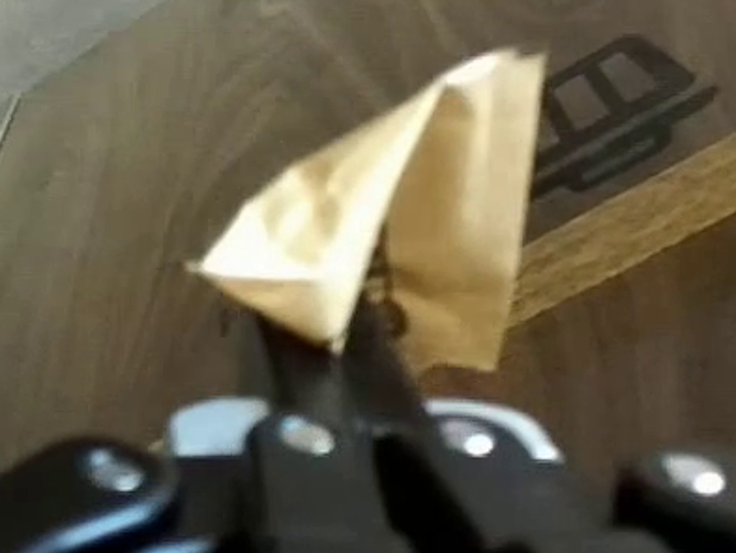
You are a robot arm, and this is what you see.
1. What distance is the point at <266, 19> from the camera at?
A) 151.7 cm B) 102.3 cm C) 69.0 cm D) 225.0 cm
C) 69.0 cm
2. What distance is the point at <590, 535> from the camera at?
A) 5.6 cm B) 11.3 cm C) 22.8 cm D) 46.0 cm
B) 11.3 cm
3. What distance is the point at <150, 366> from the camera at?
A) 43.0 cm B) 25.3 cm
A) 43.0 cm
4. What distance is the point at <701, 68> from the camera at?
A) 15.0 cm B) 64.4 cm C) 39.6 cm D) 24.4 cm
C) 39.6 cm
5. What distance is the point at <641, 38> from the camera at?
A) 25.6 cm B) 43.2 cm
B) 43.2 cm
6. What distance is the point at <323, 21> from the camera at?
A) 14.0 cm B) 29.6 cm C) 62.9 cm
C) 62.9 cm
